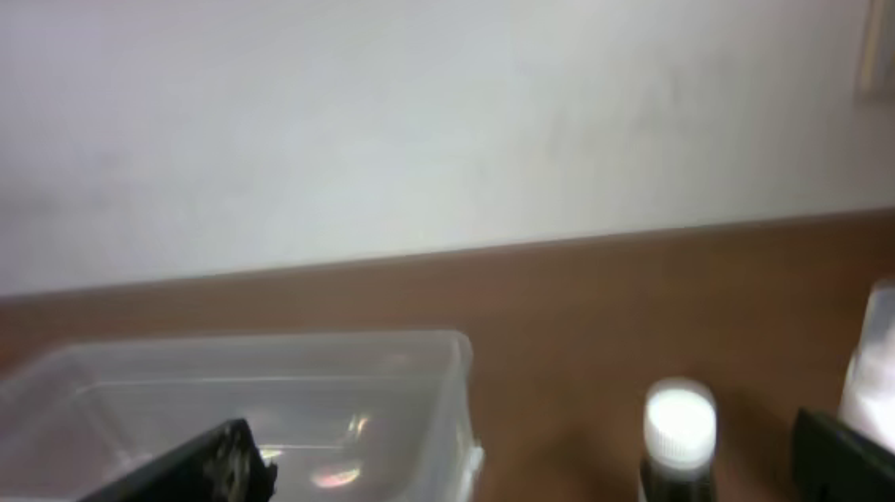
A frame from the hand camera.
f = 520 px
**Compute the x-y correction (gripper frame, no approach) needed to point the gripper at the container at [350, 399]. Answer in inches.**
4.2 in to the left, 6.6 in down

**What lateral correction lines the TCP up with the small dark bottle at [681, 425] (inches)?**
3.0 in to the right

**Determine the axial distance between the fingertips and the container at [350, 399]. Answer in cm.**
Approximately 21.3 cm

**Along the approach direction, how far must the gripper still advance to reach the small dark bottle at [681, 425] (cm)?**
Approximately 9.7 cm

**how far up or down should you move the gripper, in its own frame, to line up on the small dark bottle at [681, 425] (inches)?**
3.3 in down

